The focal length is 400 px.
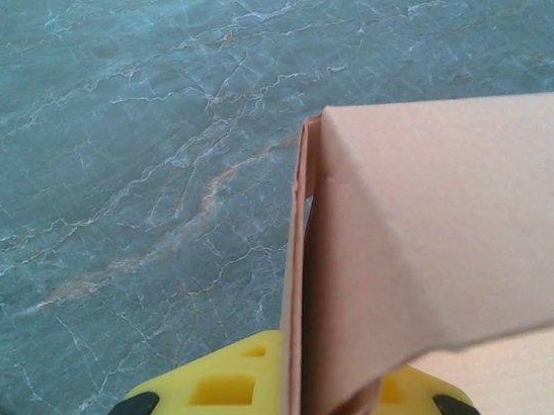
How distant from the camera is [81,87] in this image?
234mm

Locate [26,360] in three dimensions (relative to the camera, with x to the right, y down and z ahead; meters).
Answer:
(-0.106, 0.065, 0.172)

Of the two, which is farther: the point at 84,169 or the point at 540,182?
the point at 84,169

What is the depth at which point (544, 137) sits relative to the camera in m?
0.095

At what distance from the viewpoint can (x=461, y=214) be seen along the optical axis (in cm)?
7.6

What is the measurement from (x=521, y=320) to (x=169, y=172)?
0.617ft

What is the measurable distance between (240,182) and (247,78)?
0.075m

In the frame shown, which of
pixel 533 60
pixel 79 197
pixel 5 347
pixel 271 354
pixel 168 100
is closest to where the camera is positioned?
pixel 271 354

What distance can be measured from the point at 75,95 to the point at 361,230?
21.2cm

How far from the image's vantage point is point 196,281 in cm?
19.4

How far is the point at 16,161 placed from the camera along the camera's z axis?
0.688 ft

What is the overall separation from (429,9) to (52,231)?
0.302 meters

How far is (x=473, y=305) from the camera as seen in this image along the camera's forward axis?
0.202ft

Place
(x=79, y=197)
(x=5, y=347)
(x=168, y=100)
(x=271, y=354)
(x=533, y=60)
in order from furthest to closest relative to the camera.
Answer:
1. (x=533, y=60)
2. (x=168, y=100)
3. (x=79, y=197)
4. (x=5, y=347)
5. (x=271, y=354)

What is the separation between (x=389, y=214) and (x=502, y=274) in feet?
0.073

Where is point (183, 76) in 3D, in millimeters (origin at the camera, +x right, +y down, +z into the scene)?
(-57, -81, 246)

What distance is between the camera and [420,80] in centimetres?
26.9

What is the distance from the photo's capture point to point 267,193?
219 millimetres

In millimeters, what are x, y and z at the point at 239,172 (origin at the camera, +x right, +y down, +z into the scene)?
(-21, -19, 222)

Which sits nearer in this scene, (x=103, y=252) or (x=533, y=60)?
(x=103, y=252)

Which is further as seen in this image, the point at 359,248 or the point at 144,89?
the point at 144,89

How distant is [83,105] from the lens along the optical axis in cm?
22.9

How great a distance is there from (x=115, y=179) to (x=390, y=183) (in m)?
0.169
